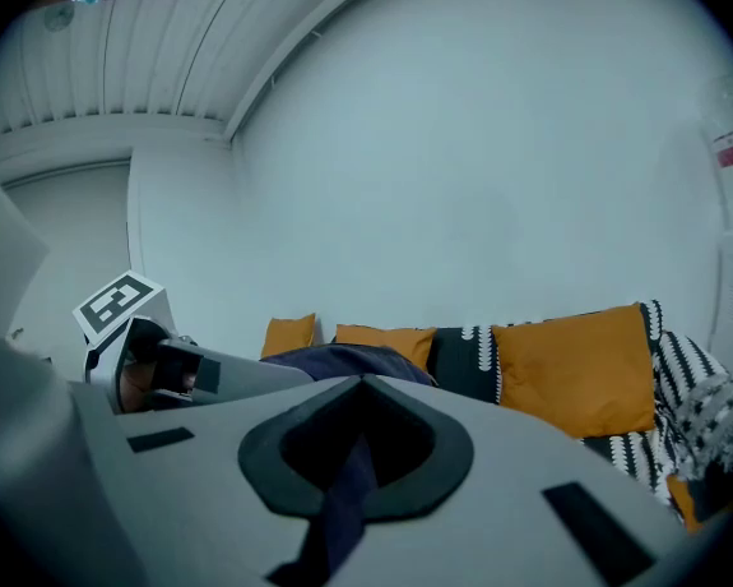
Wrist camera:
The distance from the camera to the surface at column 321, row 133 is 92.6 cm.
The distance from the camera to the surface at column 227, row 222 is 149.7 cm.
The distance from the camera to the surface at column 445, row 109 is 56.4 cm.
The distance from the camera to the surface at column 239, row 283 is 156.0 cm.
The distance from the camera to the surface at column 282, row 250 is 137.5 cm.
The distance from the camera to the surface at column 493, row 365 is 64.9 cm.
